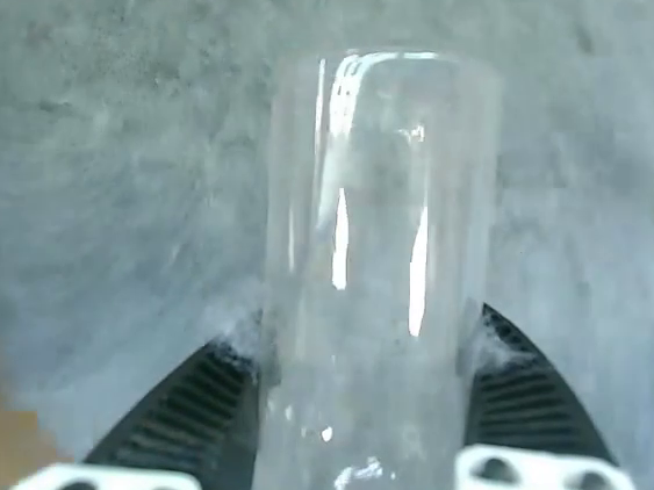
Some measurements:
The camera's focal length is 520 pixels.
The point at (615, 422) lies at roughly 15.1 cm from the camera.
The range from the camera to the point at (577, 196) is 14.4 cm.
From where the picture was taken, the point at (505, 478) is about 7.3 cm away.
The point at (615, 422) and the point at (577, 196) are 6.5 cm apart.
